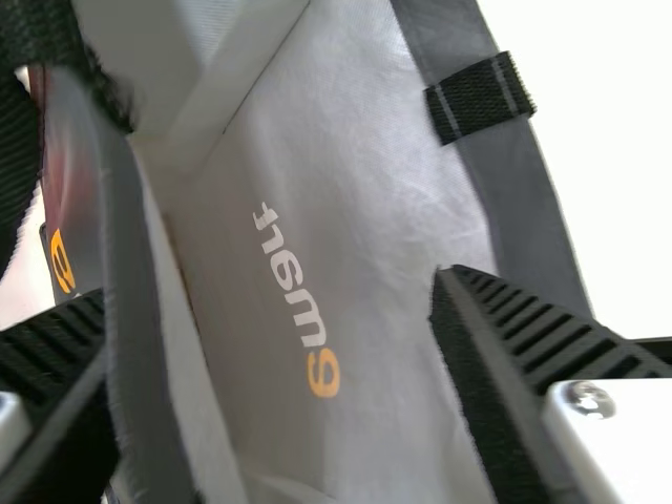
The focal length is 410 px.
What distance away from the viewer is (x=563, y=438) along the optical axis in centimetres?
6.0

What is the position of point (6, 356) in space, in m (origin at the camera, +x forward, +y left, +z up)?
(0.074, 0.060, -0.019)

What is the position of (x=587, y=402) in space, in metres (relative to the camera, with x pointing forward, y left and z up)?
(0.061, -0.038, -0.023)

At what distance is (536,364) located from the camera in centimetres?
7.7

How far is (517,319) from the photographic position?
0.09m

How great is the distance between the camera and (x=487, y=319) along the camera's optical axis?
9.1cm

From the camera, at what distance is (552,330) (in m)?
0.09

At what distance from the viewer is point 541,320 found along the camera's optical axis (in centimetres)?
8.6

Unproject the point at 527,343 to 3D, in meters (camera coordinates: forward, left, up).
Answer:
(0.082, -0.038, -0.019)

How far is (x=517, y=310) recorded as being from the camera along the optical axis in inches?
3.64

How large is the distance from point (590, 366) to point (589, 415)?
0.02 m

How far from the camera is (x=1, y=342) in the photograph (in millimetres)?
77

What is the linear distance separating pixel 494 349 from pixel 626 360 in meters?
0.02

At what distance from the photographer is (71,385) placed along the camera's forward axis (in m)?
0.07
